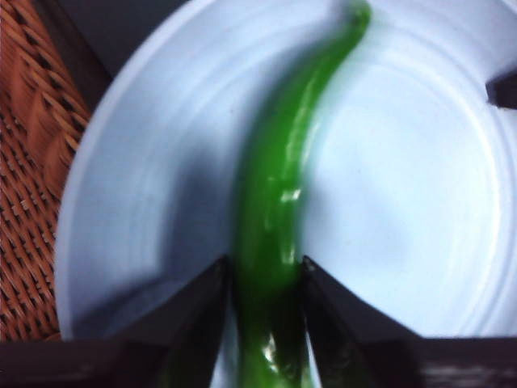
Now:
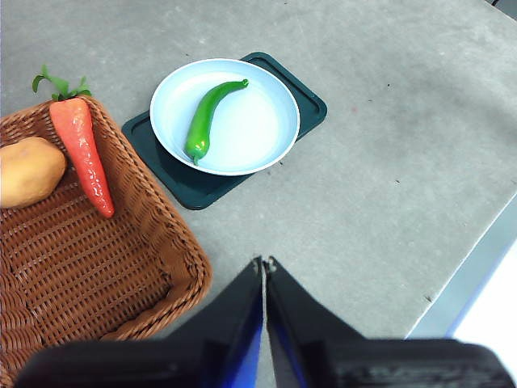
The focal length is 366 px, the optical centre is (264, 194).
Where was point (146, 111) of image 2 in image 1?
out of view
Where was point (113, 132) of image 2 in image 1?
out of view
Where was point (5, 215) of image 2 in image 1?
out of view
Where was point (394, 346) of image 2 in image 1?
on the gripper
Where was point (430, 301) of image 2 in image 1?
out of view
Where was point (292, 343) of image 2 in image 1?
on the gripper
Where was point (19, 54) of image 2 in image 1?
out of view
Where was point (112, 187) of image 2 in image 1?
out of view
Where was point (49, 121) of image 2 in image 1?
out of view
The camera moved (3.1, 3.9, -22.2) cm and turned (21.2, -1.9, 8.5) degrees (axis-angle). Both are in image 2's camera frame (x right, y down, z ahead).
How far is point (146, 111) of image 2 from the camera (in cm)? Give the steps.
In image 1: out of view, so can't triangulate
Depth ≈ 50.2 cm
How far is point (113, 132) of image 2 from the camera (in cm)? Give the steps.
In image 1: out of view, so can't triangulate
Depth ≈ 41.5 cm
